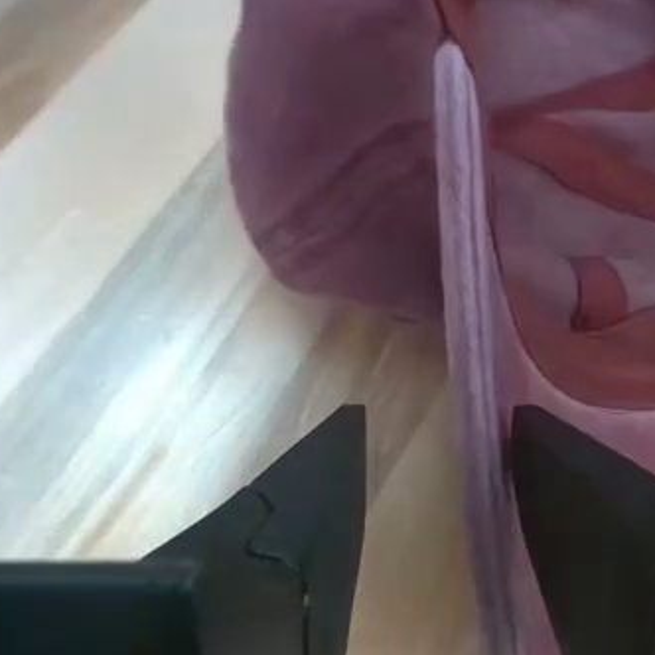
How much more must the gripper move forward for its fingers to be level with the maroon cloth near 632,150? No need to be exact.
I'd say 9 centimetres.
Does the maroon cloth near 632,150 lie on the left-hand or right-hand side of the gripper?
Hmm, right.
